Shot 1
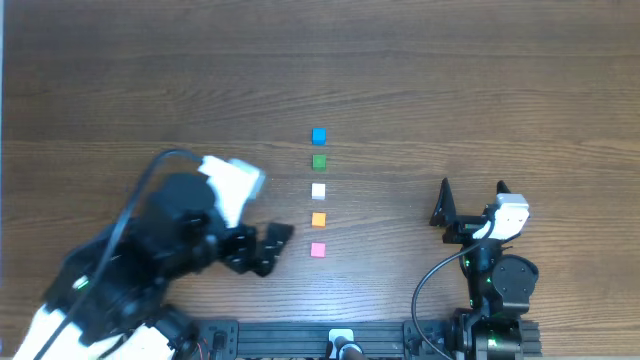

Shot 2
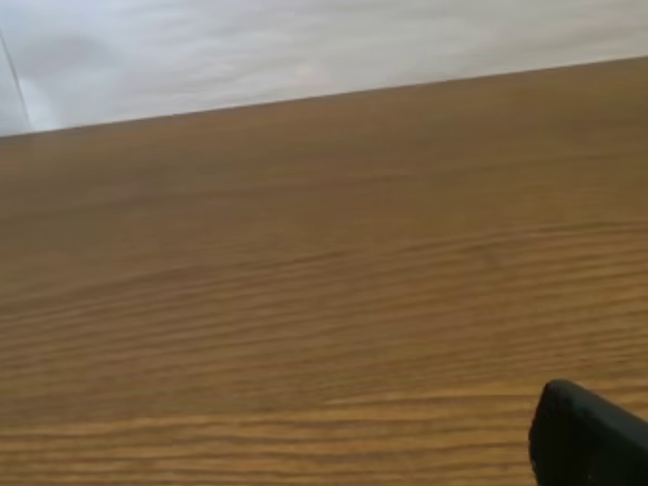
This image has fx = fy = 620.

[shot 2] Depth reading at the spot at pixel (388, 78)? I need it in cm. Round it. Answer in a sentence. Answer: The spot at pixel (388, 78) sits about 63 cm away.
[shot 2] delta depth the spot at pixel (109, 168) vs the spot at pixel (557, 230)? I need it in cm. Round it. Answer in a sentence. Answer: That's about 11 cm.
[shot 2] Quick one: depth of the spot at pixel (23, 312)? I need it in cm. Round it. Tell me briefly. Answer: Roughly 38 cm from the viewpoint.
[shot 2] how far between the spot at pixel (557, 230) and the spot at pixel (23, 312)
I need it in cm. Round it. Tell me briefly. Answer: Looks like 35 cm.
